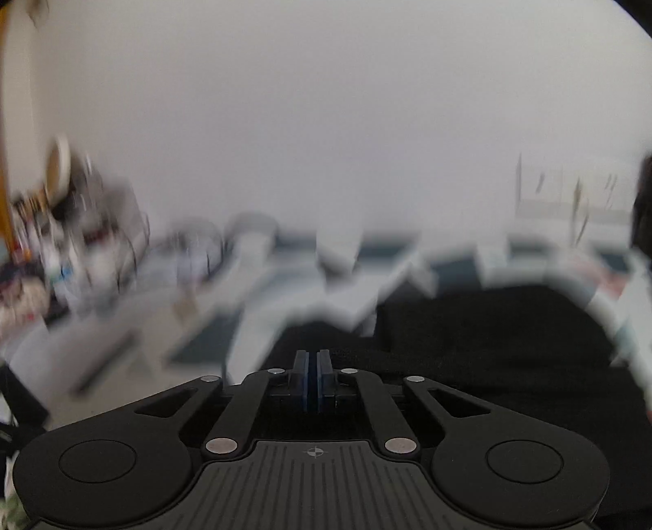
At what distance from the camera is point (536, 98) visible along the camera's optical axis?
32.9cm

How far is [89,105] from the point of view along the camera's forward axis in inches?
22.51

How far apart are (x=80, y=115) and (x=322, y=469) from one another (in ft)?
3.30

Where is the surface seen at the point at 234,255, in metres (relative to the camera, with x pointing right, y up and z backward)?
(-0.158, 0.058, -0.634)

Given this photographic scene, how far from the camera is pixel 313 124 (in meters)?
0.49

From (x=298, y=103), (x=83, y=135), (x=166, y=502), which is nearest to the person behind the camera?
(x=166, y=502)

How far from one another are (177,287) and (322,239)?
298 millimetres

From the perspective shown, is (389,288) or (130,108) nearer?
(389,288)

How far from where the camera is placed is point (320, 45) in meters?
0.41

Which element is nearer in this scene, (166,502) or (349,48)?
(166,502)

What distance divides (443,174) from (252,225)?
0.40m

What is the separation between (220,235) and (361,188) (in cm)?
34.6

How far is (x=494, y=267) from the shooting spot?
419 millimetres

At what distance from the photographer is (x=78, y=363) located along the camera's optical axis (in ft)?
1.15

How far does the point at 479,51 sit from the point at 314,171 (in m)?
0.38

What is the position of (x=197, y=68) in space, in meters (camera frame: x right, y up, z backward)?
(-0.226, 0.431, -0.475)

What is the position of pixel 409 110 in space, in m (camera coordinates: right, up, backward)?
(0.165, 0.285, -0.429)

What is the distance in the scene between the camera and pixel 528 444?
0.05 metres

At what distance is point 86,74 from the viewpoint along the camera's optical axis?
51.4 centimetres

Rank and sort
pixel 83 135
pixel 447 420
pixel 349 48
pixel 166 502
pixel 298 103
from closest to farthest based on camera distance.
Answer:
pixel 166 502, pixel 447 420, pixel 349 48, pixel 298 103, pixel 83 135

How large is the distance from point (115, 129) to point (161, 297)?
496mm

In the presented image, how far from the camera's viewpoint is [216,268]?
23.48 inches
